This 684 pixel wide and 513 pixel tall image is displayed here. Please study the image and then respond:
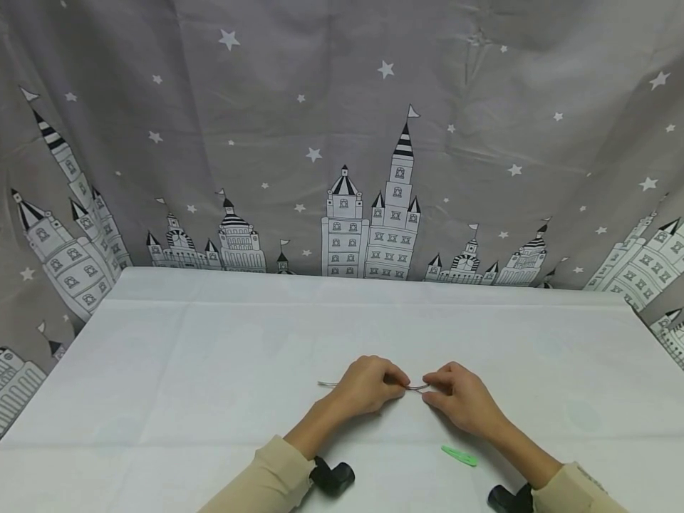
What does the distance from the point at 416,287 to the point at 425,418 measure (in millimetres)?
267

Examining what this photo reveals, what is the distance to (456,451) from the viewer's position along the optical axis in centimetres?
44.7

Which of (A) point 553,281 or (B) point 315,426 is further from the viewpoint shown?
(A) point 553,281

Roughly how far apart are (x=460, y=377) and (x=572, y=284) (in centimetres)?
43.6

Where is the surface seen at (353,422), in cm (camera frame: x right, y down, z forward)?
(1.7, 25.7, 47.7)

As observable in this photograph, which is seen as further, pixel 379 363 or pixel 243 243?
pixel 243 243

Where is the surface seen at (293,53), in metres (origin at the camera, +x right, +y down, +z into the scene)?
(-0.068, -0.315, 0.485)

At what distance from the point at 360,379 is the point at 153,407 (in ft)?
0.958

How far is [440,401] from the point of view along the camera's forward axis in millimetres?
470

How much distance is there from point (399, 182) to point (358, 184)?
0.245 ft

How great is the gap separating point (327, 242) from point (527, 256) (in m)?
0.401

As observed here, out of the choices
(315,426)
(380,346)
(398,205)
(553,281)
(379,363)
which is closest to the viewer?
(315,426)

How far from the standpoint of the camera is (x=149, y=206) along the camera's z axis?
0.657 meters

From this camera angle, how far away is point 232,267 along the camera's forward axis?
28.99 inches

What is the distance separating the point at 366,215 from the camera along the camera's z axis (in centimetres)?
66.1

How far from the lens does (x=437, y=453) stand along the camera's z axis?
1.463 feet

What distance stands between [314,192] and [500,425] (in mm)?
485

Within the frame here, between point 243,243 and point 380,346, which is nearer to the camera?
point 380,346

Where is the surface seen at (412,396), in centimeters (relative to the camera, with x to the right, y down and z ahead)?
(10.5, 23.2, 50.8)

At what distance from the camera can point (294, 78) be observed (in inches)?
19.81

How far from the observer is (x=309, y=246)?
0.704m

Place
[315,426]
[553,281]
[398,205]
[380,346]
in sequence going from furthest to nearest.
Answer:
[553,281] > [398,205] > [380,346] > [315,426]

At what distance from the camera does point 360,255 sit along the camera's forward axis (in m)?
0.727
